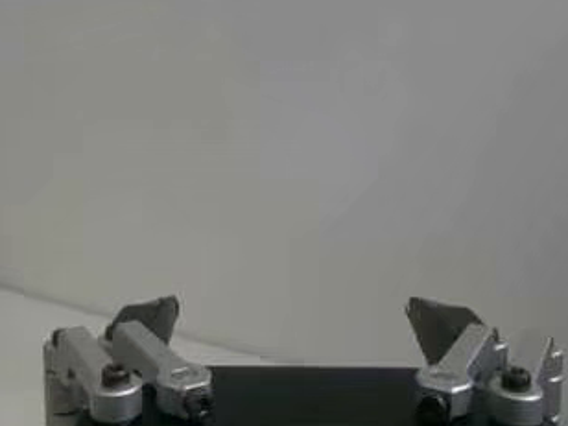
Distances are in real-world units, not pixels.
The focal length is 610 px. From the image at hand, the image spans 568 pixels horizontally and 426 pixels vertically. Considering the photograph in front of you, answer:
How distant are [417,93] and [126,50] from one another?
0.280m

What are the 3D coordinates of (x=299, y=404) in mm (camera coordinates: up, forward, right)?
(-48, 156, 4)

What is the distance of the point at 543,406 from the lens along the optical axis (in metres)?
0.156

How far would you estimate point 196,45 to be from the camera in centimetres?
55.9

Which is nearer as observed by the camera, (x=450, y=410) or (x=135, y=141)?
(x=450, y=410)

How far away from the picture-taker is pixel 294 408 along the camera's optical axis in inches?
6.10

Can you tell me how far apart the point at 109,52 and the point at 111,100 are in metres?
0.047

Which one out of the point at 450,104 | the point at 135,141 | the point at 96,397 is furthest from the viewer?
the point at 135,141

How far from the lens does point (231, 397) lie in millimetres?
158

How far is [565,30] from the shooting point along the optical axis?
19.81 inches

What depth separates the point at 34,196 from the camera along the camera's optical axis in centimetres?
62.1

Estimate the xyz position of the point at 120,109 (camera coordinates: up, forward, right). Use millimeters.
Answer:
(102, 587, -162)

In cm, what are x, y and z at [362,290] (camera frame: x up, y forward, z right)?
(-7.3, 58.6, 7.4)

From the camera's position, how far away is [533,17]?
19.86 inches

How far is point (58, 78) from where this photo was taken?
591mm

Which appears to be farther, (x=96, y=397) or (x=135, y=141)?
(x=135, y=141)

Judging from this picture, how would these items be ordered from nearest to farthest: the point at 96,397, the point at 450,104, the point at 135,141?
the point at 96,397 → the point at 450,104 → the point at 135,141

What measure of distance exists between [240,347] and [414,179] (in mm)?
241

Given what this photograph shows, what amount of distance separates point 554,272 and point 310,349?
0.238 meters

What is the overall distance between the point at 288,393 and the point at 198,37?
0.457 meters

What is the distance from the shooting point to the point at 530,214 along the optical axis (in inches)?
21.44

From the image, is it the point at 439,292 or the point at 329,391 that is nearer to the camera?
the point at 329,391

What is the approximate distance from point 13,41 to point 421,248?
45.1cm
